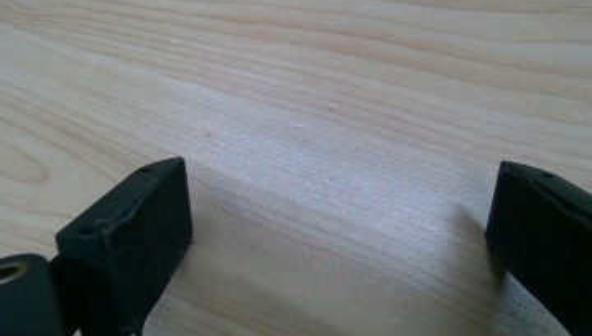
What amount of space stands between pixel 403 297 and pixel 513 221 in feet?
0.108

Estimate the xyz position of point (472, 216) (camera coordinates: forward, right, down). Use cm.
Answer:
(10.1, 5.1, 1.4)

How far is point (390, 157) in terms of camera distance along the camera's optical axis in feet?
0.360

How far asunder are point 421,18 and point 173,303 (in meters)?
0.130

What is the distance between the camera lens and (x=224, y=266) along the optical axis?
0.319ft

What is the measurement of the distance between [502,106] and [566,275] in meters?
0.069

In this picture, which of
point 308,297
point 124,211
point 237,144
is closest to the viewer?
point 124,211

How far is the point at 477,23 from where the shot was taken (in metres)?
0.134

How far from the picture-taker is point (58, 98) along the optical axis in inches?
4.87

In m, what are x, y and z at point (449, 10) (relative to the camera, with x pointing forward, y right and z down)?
(0.137, 0.060, -0.062)

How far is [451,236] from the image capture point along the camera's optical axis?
0.098 meters

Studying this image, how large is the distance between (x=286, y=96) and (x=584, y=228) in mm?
88

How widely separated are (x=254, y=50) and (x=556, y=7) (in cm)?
12.1

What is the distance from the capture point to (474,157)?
109 mm

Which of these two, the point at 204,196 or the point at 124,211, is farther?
the point at 204,196

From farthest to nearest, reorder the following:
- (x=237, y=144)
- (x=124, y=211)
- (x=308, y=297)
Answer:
(x=237, y=144), (x=308, y=297), (x=124, y=211)

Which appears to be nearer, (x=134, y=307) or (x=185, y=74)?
(x=134, y=307)

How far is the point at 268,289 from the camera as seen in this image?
94 millimetres

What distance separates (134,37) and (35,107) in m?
0.042

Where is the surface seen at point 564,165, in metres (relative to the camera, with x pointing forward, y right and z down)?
(0.107, 0.083, -0.001)

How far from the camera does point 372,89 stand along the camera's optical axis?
0.398ft

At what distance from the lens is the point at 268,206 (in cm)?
10.4

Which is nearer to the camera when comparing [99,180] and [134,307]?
[134,307]
